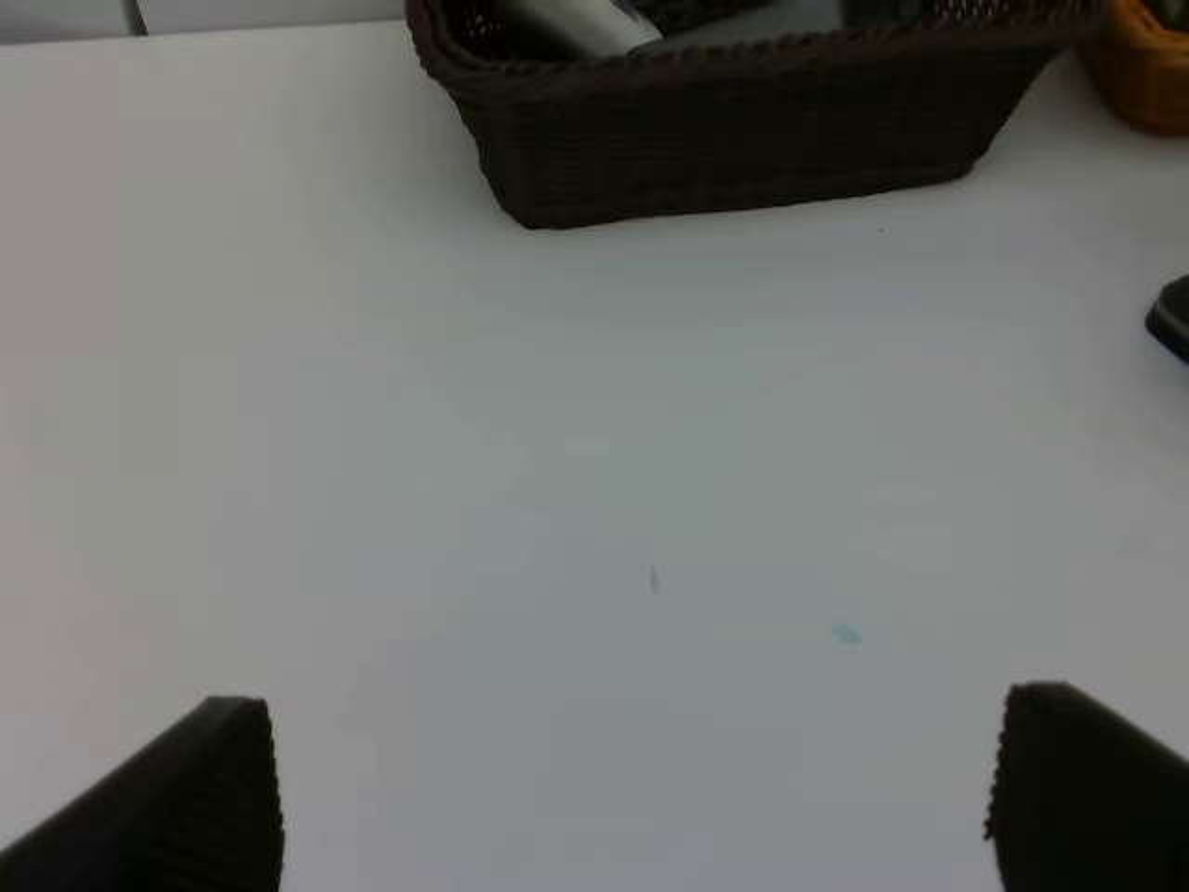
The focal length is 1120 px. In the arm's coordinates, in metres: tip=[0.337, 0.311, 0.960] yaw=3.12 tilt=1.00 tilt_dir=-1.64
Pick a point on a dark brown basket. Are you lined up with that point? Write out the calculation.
Dark brown basket: at (744, 131)
Spot straight below the gripper: below the image
Gap right in the image ≈ 0.077 m
Gap up in the image ≈ 0.357 m
Image right, in the arm's axes = (cos(yaw), sin(yaw)) = (cos(3.12), sin(3.12)) = (-1.000, 0.022)
Image up, in the arm's axes = (-sin(yaw), cos(yaw)) = (-0.022, -1.000)
Move = gap right × image right + gap up × image up = 0.077 × (-1.000, 0.022) + 0.357 × (-0.022, -1.000) = (-0.085, -0.355) m
Goal = tip + move = (0.337, 0.311) + (-0.085, -0.355) = (0.252, -0.044) m
Length of the move = √((-0.085)² + (-0.355)²) = 0.365 m
Lined up (within 0.02 m)? 0.365 ≥ 0.02, so no
